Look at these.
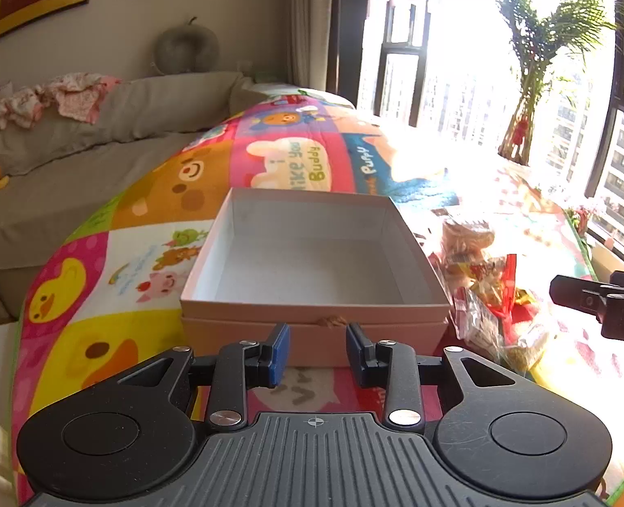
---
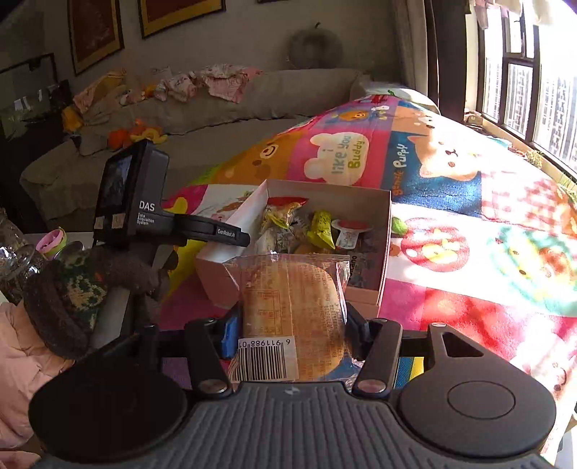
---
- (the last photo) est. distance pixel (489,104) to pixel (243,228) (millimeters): 4112
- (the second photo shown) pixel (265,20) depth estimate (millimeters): 1232
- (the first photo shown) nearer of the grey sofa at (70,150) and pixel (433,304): pixel (433,304)
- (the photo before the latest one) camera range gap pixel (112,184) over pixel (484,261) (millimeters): 429
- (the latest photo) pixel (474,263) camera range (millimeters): 324
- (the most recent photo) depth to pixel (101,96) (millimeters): 1441
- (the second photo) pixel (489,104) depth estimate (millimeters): 2628
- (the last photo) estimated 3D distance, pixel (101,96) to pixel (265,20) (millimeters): 1339
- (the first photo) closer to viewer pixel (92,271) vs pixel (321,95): pixel (92,271)
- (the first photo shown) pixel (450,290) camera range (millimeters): 289
